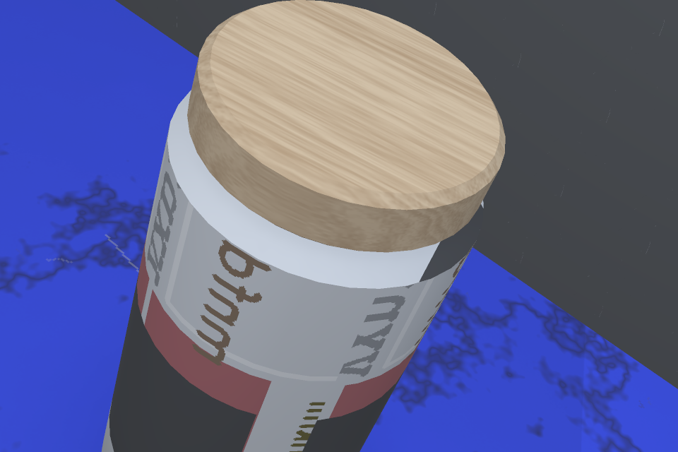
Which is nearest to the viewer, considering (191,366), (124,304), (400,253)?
(400,253)

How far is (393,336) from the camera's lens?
0.630 feet

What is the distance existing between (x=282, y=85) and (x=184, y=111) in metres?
0.026

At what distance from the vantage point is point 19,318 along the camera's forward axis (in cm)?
30.0

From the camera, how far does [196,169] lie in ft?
0.591

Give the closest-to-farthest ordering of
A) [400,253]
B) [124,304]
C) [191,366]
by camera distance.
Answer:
[400,253], [191,366], [124,304]

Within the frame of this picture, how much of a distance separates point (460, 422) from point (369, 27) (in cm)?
16.5

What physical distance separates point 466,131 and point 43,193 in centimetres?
20.3

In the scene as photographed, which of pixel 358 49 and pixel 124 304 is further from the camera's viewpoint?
pixel 124 304

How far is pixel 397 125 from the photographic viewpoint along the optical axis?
17.9 cm

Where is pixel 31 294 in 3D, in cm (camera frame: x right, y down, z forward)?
(-9.9, 2.2, 30.8)

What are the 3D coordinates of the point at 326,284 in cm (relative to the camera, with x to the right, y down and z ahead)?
(-0.2, 1.1, 17.3)

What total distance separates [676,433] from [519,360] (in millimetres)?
62

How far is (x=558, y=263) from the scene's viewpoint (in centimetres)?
63.6

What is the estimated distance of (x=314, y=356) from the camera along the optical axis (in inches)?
7.41

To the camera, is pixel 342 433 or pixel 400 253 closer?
pixel 400 253

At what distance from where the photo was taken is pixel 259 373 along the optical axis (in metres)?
0.193

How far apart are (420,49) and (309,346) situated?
0.217 feet

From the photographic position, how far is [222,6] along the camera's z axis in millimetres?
696

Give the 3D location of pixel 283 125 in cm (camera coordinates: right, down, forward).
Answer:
(-1.0, -1.8, 16.9)

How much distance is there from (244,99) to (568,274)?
497mm

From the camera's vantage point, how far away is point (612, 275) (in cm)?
61.6

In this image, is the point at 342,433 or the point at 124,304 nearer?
the point at 342,433
